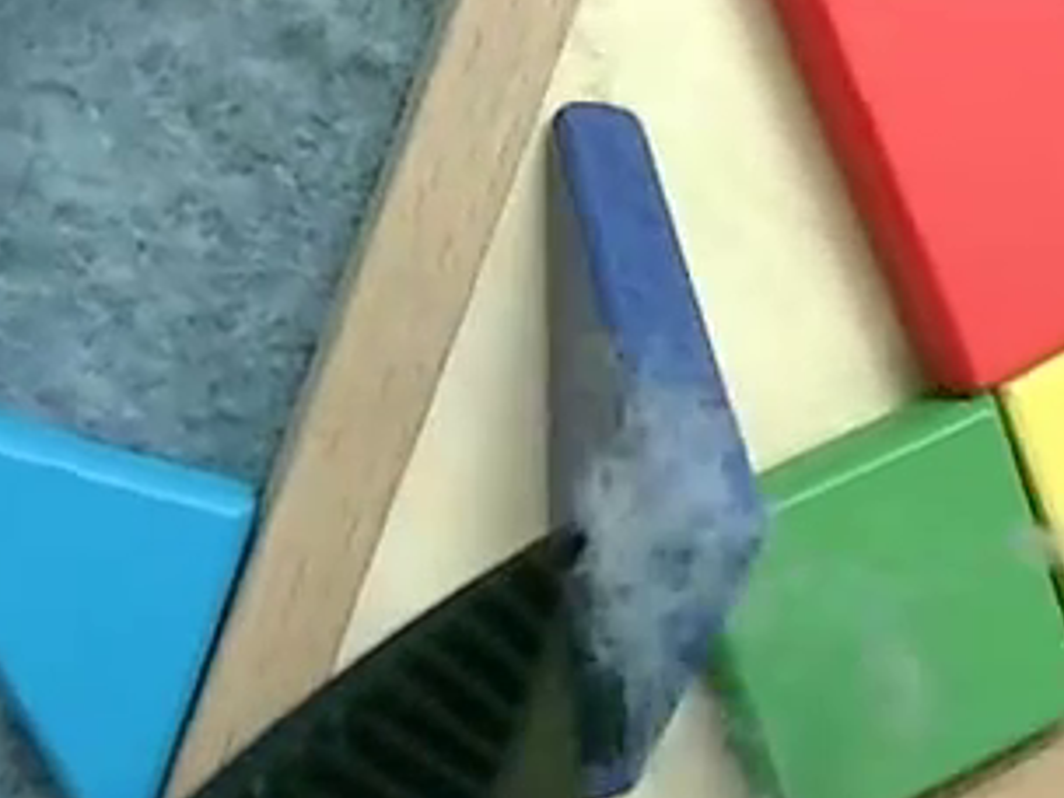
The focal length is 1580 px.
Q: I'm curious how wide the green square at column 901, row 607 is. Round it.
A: 4 centimeters
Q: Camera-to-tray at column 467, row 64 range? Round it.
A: 14 centimeters
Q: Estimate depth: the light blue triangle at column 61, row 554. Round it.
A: 13 centimeters
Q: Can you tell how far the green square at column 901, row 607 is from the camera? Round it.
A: 16 centimeters
